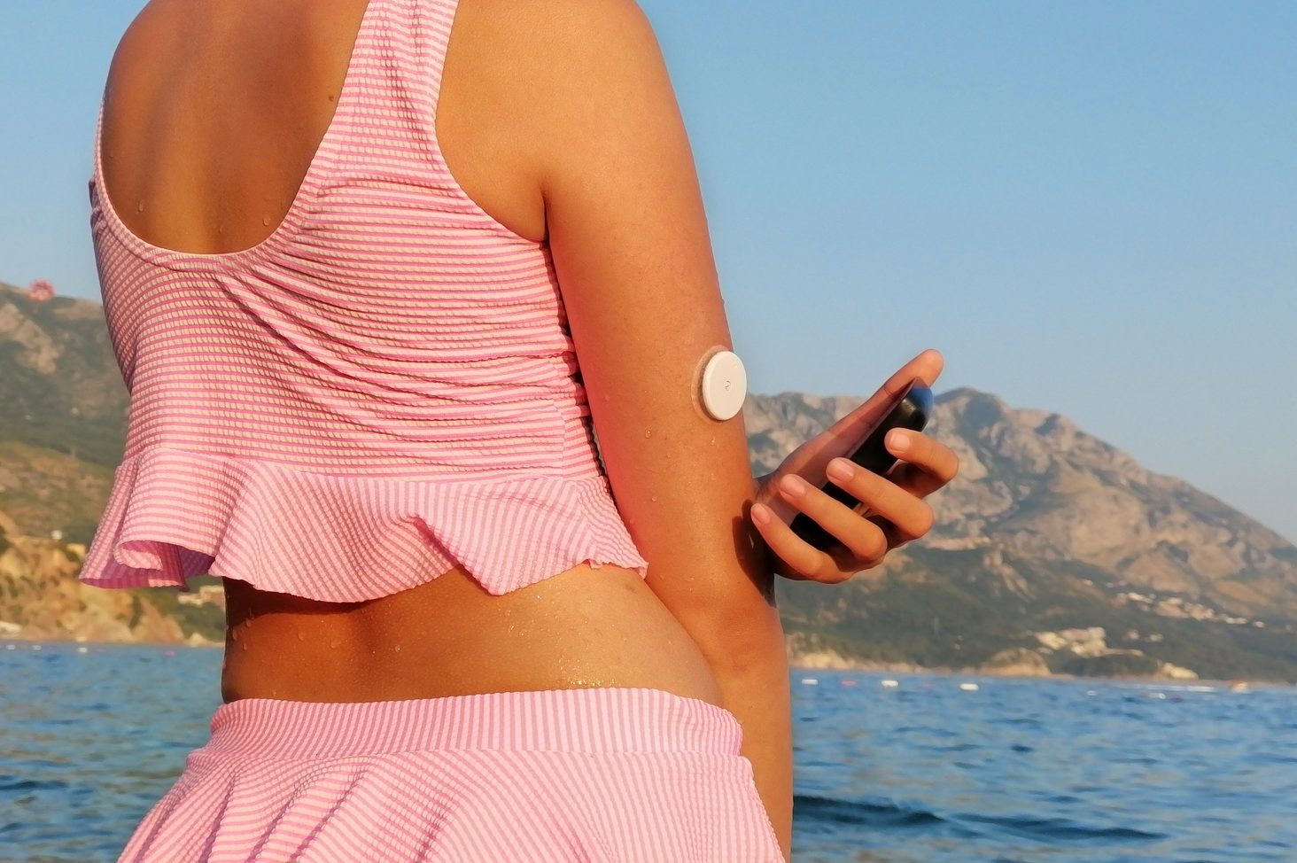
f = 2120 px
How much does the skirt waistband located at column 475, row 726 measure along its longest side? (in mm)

About 259 millimetres, I think.

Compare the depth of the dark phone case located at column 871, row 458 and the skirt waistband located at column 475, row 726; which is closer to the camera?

The skirt waistband, it seems.

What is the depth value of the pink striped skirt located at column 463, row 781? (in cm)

Estimated at 101.2 centimetres.

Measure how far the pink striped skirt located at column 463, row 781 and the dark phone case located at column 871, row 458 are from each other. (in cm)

I'd say 33.6 centimetres.

